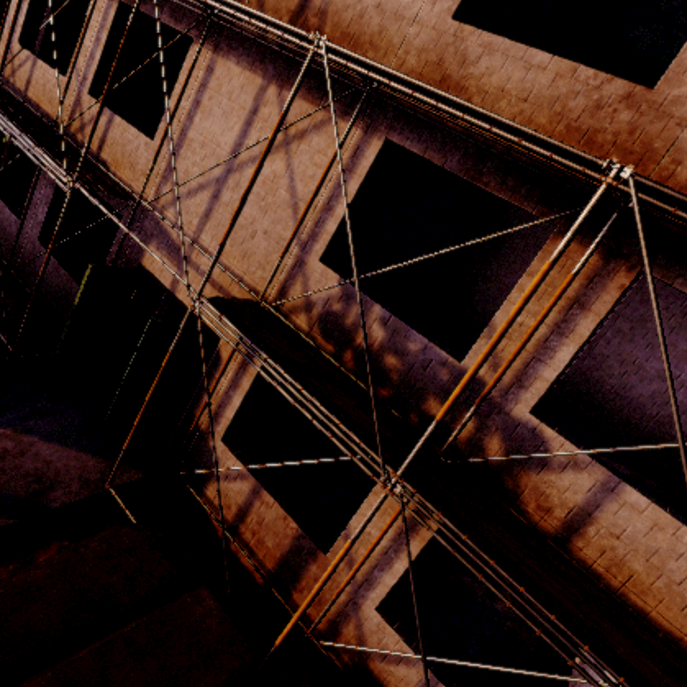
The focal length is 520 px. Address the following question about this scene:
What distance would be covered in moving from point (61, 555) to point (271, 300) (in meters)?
5.10

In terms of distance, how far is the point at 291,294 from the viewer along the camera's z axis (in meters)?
9.11

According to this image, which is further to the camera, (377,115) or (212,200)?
(212,200)

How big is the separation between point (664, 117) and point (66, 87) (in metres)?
12.4

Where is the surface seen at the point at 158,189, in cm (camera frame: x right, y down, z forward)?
(-398, -329, 1076)

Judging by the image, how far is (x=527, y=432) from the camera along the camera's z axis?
7.26m

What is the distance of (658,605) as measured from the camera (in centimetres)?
661

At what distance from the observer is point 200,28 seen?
395 inches

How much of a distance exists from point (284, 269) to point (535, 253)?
8.48 m

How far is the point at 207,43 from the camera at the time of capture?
32.7ft

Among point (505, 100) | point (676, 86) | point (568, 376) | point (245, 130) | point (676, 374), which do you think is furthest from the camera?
point (568, 376)

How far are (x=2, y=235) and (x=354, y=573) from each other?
43.5 ft

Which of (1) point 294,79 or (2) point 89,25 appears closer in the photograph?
(1) point 294,79

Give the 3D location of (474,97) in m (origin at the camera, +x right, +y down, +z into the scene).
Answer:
(1.80, -3.46, 7.47)

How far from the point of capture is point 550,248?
7.05 m

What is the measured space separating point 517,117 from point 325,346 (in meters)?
4.35

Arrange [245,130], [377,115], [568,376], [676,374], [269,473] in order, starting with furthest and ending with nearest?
[568,376] → [676,374] → [269,473] → [245,130] → [377,115]

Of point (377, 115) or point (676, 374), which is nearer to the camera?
point (377, 115)

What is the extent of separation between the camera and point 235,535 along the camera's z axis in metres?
9.88

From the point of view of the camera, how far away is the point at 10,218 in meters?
13.8

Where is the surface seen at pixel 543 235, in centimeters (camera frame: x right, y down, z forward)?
(531, -295, 1469)

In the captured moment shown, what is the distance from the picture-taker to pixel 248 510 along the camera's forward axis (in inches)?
382

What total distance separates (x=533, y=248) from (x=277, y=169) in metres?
8.48
